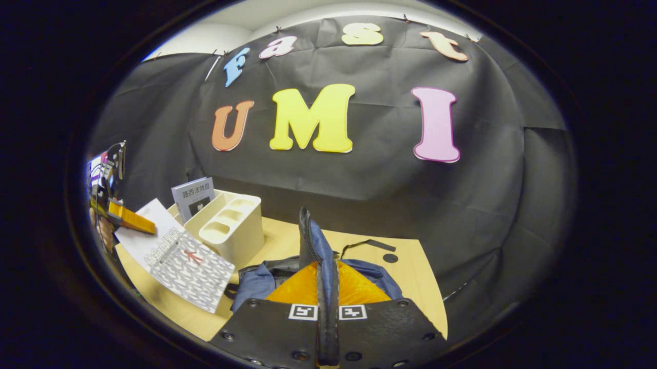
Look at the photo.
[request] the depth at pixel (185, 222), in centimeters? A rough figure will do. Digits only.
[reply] 41
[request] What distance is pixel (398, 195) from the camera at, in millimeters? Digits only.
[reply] 547
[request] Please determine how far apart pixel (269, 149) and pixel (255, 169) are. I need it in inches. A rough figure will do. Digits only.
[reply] 5
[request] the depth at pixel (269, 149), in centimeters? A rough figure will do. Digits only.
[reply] 67
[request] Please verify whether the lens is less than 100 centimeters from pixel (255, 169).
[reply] yes
